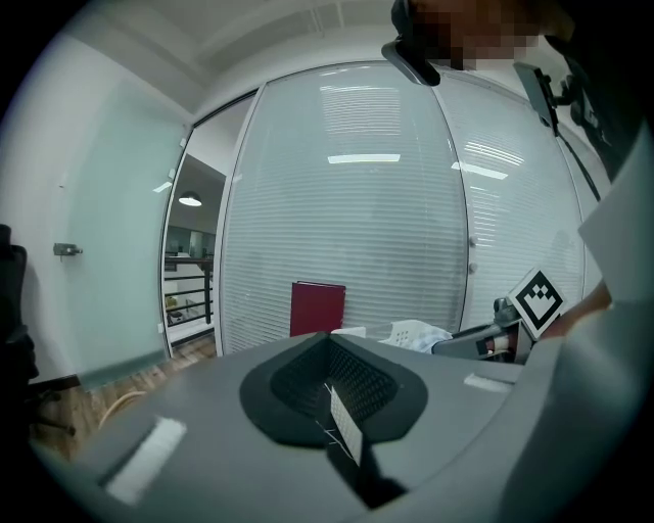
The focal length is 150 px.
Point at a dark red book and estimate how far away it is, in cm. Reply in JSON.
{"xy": [317, 303], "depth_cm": 49.4}
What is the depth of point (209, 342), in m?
1.526
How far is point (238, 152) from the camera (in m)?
0.728
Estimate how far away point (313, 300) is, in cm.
49.6
